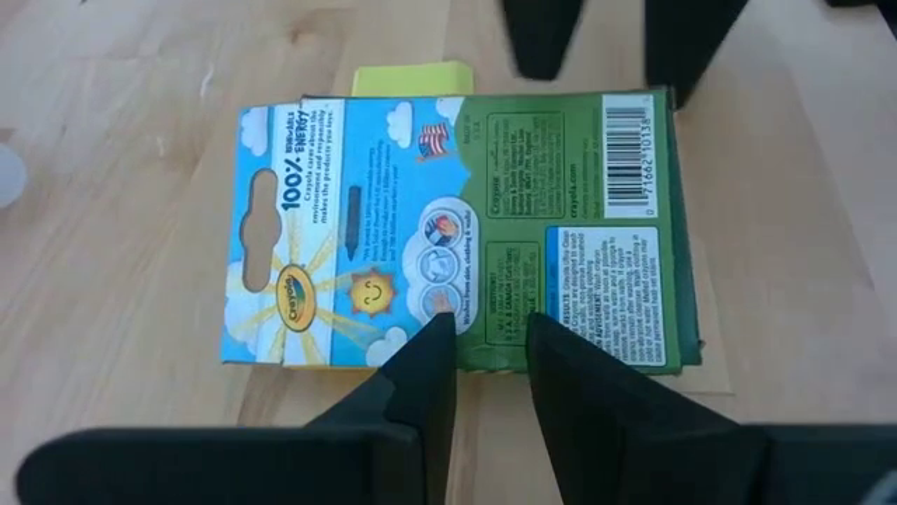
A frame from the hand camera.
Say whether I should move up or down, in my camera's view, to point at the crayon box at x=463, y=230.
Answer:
up
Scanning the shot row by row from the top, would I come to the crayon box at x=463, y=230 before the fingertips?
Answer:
yes
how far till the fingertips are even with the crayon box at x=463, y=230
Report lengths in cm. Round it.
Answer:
1 cm
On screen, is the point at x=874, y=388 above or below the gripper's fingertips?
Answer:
below
